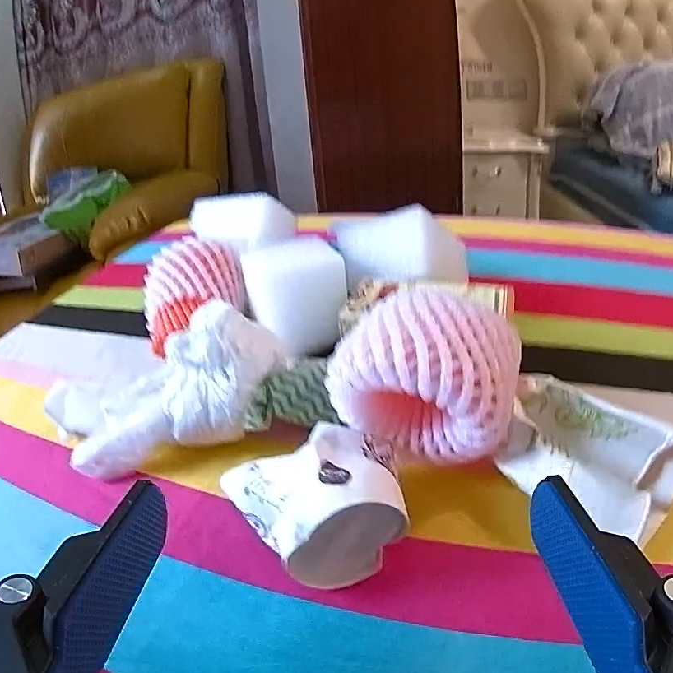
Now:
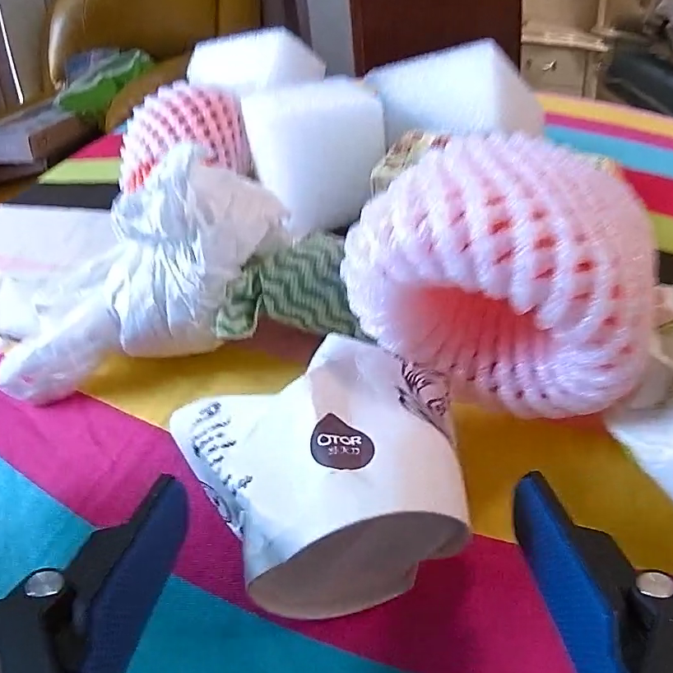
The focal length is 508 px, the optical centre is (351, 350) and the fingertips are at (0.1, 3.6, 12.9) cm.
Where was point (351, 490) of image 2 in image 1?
[340, 494]
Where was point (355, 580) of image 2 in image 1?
[344, 563]
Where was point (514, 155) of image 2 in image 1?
[420, 314]
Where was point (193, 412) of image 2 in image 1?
[241, 470]
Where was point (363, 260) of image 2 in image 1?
[339, 378]
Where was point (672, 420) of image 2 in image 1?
[535, 457]
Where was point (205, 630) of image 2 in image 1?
[253, 605]
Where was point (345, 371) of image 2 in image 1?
[332, 440]
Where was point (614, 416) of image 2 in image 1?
[498, 458]
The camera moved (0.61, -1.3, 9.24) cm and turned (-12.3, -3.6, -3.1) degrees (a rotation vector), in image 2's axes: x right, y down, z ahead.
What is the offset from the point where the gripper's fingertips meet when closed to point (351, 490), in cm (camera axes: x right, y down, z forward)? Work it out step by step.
Same point in image 1: (340, 494)
Lens distortion: small
Without the rotation = (340, 494) rotated by (12.3, 3.6, 3.1) degrees = (367, 381)
Parallax in y = 381 − 490 = -109 px
Pixels from centre = 381 − 350 = 31 px
Depth = (focal length × move down − pixels from centre × move ahead) ÷ parallax = (508 × (-1.3) − 31 × 9.24) ÷ (-109) = (-660.4 − 286.44) ÷ (-109) = -946.84 ÷ (-109) = 8.7 cm
Right of the camera = (x − centre x) × depth ÷ focal length = (351 − 351) × 8.7 ÷ 508 = 0.0 cm
Down from the camera = (y − centre y) × depth ÷ focal length = (490 − 350) × 8.7 ÷ 508 = 2.4 cm
From the fingertips = (right, down, depth) − fingertips = (0.0, 2.4, 8.7) − (0.1, 3.6, 12.9) = (-0.1, -1.2, -4.2) cm
Between the fingers? no
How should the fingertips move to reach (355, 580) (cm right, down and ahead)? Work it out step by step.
Same point in image 1: (344, 563)
Lens distortion: large, but it has little effect on this depth
Without the rotation = (344, 563) rotated by (12.3, 3.6, 3.1) degrees = (368, 444)
Parallax in y = 444 − 580 = -136 px
Pixels from centre = 444 − 350 = 94 px
Depth = (focal length × move down − pixels from centre × move ahead) ÷ parallax = (508 × (-1.3) − 94 × 9.24) ÷ (-136) = (-660.4 − 868.56) ÷ (-136) = -1528.96 ÷ (-136) = 11.2 cm
Right of the camera ≈ 0.1 cm
Down from the camera ≈ 5.5 cm
From the fingertips = (right, down, depth) − fingertips = (0.1, 5.5, 11.2) − (0.1, 3.6, 12.9) = (0.0, 1.9, -1.7) cm
Between the fingers? maybe
